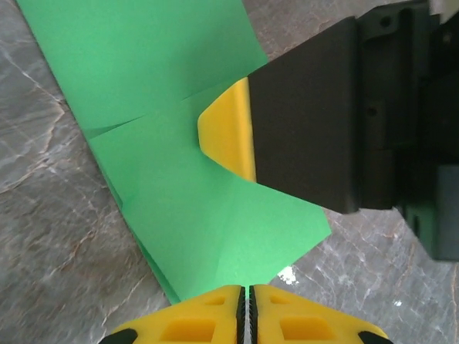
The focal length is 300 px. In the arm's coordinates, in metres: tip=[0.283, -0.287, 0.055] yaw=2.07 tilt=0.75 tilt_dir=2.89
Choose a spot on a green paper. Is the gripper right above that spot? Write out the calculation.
Green paper: at (126, 58)
Spot straight below the gripper: (194, 273)
Error right in the image ~ -0.028 m
Error up in the image ~ 0.088 m
Image right, in the arm's axes = (cos(yaw), sin(yaw)) = (cos(2.07), sin(2.07)) = (-0.479, 0.878)
Image up, in the arm's axes = (-sin(yaw), cos(yaw)) = (-0.878, -0.479)
Move = error right * image right + error up * image up = -0.028 * (-0.479, 0.878) + 0.088 * (-0.878, -0.479) = (-0.064, -0.067) m
New position = tip + move = (0.283, -0.287) + (-0.064, -0.067) = (0.219, -0.354) m
Distance to move = sqrt((-0.064)**2 + (-0.067)**2) = 0.093 m
Lined up (within 0.02 m)? 0.093 >= 0.02, so no
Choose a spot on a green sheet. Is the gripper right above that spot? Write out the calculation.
Green sheet: at (140, 67)
Spot straight below the gripper: (194, 273)
Error right in the image ~ -0.023 m
Error up in the image ~ 0.085 m
Image right, in the arm's axes = (cos(yaw), sin(yaw)) = (cos(2.07), sin(2.07)) = (-0.479, 0.878)
Image up, in the arm's axes = (-sin(yaw), cos(yaw)) = (-0.878, -0.479)
Move = error right * image right + error up * image up = -0.023 * (-0.479, 0.878) + 0.085 * (-0.878, -0.479) = (-0.064, -0.061) m
New position = tip + move = (0.283, -0.287) + (-0.064, -0.061) = (0.219, -0.348) m
Distance to move = sqrt((-0.064)**2 + (-0.061)**2) = 0.088 m
Lined up (within 0.02 m)? 0.088 >= 0.02, so no
